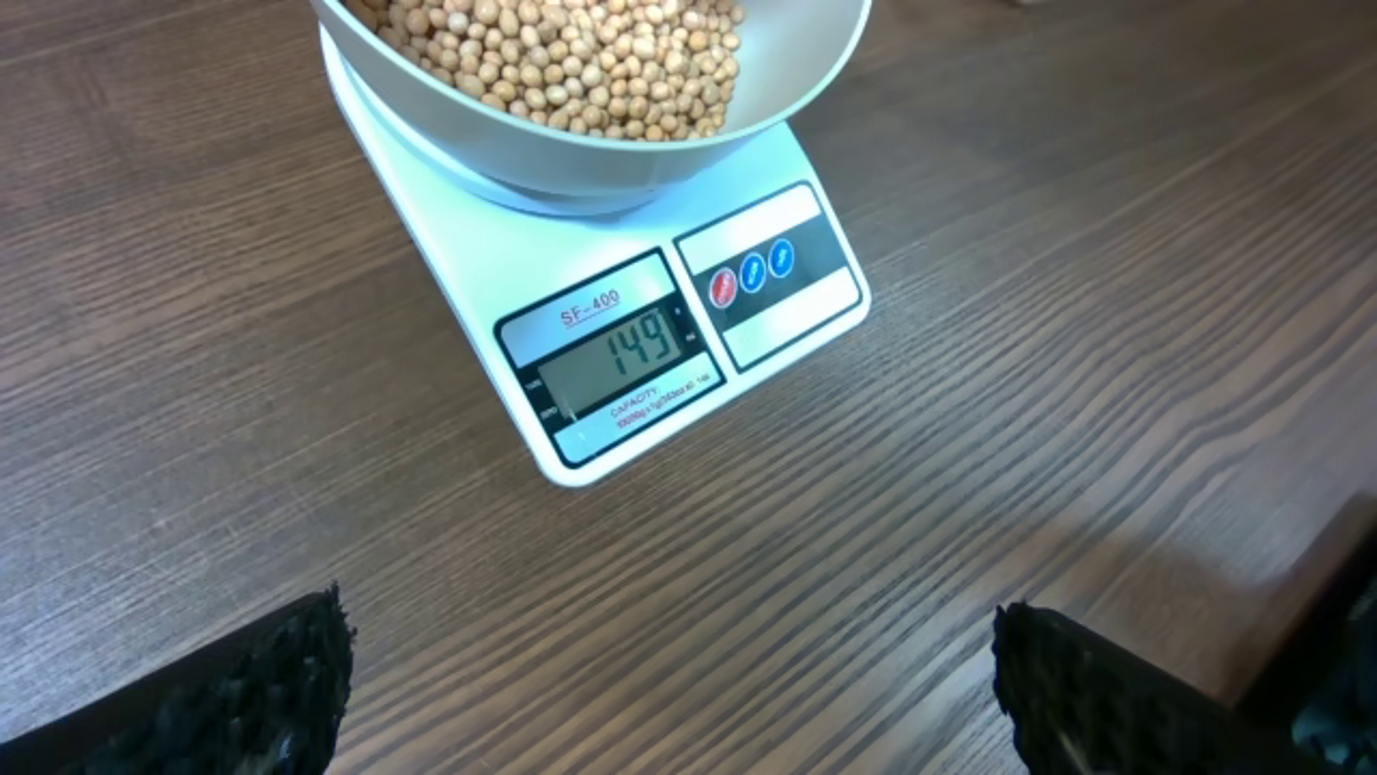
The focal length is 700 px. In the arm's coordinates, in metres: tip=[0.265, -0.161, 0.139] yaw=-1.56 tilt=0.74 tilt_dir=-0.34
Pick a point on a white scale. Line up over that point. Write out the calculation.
White scale: at (637, 311)
Where the gripper would land: (552, 585)
Error right in the image ≈ 0.023 m
Error up in the image ≈ 0.095 m
Image right, in the arm's axes = (cos(yaw), sin(yaw)) = (cos(-1.56), sin(-1.56)) = (0.011, -1.000)
Image up, in the arm's axes = (-sin(yaw), cos(yaw)) = (1.000, 0.011)
Move = error right × image right + error up × image up = 0.023 × (0.011, -1.000) + 0.095 × (1.000, 0.011) = (0.095, -0.022) m
Target = tip + move = (0.265, -0.161) + (0.095, -0.022) = (0.360, -0.183) m
Length of the move = √(0.095² + (-0.022)²) = 0.098 m
Lined up before moving (within 0.02 m)? 0.098 ≥ 0.02, so no
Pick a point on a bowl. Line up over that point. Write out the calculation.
Bowl: at (801, 33)
Where the gripper would land: (552, 585)
Error right in the image ≈ 0.062 m
Error up in the image ≈ 0.174 m
Image right, in the arm's axes = (cos(yaw), sin(yaw)) = (cos(-1.56), sin(-1.56)) = (0.011, -1.000)
Image up, in the arm's axes = (-sin(yaw), cos(yaw)) = (1.000, 0.011)
Move = error right × image right + error up × image up = 0.062 × (0.011, -1.000) + 0.174 × (1.000, 0.011) = (0.175, -0.060) m
Target = tip + move = (0.265, -0.161) + (0.175, -0.060) = (0.440, -0.221) m
Length of the move = √(0.175² + (-0.060)²) = 0.185 m
Lined up before moving (within 0.02 m)? 0.185 ≥ 0.02, so no
